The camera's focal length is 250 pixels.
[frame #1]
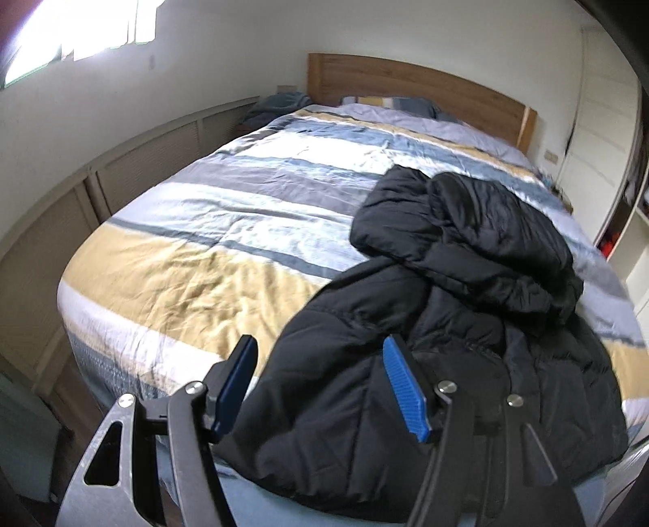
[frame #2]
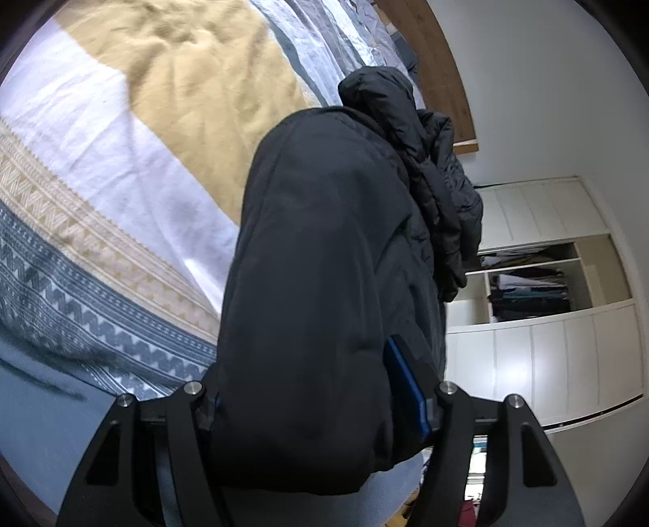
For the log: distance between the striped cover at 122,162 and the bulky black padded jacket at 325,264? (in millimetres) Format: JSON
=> {"estimate_mm": 96}
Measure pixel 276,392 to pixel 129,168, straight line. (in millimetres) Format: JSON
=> {"estimate_mm": 104}
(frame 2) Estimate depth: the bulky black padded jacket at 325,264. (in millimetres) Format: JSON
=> {"estimate_mm": 96}
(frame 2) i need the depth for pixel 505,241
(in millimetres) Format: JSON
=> {"estimate_mm": 1686}
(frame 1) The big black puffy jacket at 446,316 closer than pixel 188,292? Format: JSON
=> {"estimate": true}
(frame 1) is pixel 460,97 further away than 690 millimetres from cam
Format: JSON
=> {"estimate": true}
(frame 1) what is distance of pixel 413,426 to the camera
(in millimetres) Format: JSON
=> {"estimate_mm": 67}
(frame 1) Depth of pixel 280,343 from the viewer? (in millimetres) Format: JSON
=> {"estimate_mm": 227}
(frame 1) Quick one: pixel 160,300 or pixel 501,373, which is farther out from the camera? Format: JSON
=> {"estimate": "pixel 160,300"}
